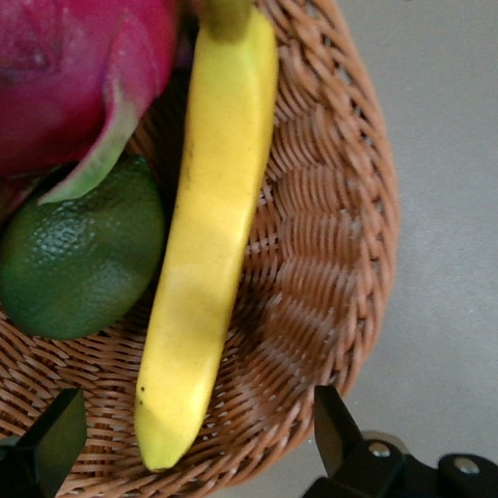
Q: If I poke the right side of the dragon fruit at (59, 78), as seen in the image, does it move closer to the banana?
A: no
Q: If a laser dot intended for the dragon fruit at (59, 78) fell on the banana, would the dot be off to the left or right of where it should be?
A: right
